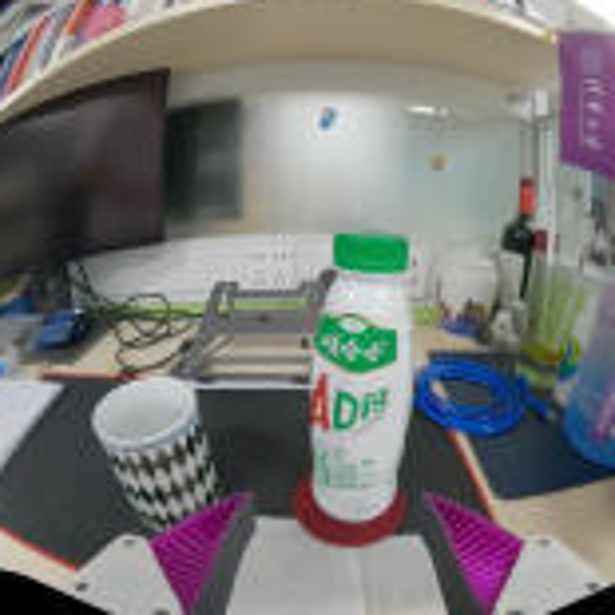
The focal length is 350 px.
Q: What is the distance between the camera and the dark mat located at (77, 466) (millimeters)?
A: 264 mm
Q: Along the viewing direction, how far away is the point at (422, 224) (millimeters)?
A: 603 mm
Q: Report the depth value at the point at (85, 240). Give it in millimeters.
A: 513 mm
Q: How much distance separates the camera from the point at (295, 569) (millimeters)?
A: 185 mm
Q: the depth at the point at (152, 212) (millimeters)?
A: 538 mm
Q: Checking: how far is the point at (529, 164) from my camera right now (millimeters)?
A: 525 mm
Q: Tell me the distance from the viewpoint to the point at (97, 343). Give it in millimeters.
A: 550 mm
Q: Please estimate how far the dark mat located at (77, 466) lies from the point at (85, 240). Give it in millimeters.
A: 406 mm
